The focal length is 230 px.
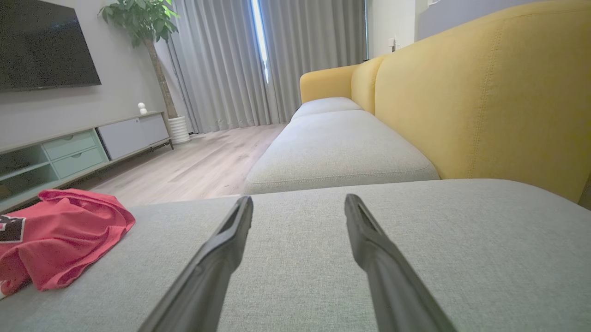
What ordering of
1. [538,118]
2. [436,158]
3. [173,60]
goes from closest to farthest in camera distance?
[538,118], [436,158], [173,60]

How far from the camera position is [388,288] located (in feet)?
0.215

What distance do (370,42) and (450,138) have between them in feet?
9.329

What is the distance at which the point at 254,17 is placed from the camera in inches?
123.33

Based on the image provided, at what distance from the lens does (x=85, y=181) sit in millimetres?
2146

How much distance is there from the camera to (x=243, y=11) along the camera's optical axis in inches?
122.67

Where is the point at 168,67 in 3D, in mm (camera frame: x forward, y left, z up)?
(3458, 1961, 1808)

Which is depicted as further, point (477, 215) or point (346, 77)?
point (346, 77)

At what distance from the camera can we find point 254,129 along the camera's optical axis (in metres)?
3.409

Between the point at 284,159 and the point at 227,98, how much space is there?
336.3cm

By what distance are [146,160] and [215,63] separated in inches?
73.59

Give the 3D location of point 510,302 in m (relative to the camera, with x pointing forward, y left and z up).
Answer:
(0.189, -0.189, -0.104)

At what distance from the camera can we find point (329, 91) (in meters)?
2.617

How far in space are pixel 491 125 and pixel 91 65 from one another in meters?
3.165

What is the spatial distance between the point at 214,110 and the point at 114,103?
4.765ft

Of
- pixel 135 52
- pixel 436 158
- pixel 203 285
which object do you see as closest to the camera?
pixel 203 285

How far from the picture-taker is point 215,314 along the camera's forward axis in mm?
67

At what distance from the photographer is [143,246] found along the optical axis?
338mm

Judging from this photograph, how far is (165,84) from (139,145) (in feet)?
3.603

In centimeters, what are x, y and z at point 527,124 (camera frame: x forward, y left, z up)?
(45.2, -48.4, 12.4)

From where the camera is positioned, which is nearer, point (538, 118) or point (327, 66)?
point (538, 118)

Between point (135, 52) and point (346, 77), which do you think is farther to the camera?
point (135, 52)

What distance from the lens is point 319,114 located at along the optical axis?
1.433m
